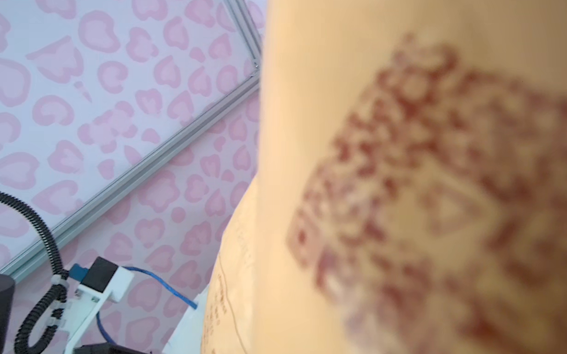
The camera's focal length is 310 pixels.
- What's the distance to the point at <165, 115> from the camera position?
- ~68.1 centimeters
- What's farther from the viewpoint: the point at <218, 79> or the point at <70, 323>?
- the point at <218, 79>
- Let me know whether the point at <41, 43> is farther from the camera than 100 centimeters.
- nope
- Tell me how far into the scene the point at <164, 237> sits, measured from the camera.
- ~72.2 centimeters
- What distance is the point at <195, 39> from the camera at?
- ~69.9 centimeters
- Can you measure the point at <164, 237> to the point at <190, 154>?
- ~18.3 centimeters
